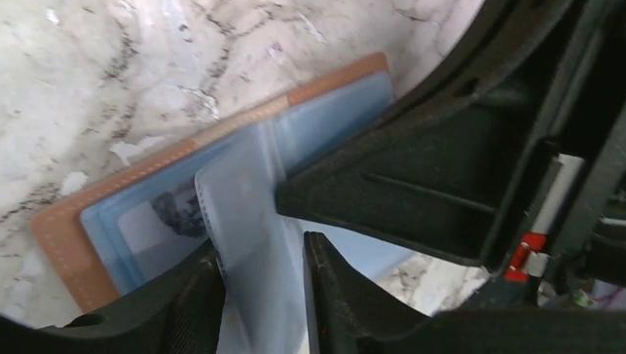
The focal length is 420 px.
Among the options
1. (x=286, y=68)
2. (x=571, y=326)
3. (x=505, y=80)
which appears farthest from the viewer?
(x=286, y=68)

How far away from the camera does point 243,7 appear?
155 millimetres

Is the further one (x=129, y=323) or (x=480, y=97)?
(x=480, y=97)

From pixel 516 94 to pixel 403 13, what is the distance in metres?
0.09

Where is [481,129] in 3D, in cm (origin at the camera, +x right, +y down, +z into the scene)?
(5.9, -1.6, 15.2)

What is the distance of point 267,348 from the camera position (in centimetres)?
16.7

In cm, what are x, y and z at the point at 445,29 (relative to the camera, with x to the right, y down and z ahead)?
(7.0, -7.9, 23.2)

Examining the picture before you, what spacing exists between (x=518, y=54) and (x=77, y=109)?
0.14 m

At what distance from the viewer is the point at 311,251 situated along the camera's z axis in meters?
0.12

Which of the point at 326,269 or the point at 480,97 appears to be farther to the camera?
the point at 480,97

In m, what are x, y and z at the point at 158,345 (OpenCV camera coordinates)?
(-0.025, 0.027, 0.064)

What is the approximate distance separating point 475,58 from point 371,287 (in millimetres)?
98

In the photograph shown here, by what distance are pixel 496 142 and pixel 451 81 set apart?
1.07 inches

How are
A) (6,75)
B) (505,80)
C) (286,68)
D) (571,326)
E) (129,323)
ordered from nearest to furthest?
(571,326) < (129,323) < (6,75) < (505,80) < (286,68)

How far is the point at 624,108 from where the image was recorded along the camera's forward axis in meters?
0.13

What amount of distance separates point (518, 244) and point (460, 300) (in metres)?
0.16

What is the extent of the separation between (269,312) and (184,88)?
0.09m

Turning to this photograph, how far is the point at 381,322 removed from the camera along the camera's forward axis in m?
0.07

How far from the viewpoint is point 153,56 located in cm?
13.7

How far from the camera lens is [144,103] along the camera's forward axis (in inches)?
5.43

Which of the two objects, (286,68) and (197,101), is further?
(286,68)

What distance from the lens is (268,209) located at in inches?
6.49

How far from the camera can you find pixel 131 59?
13.3 centimetres
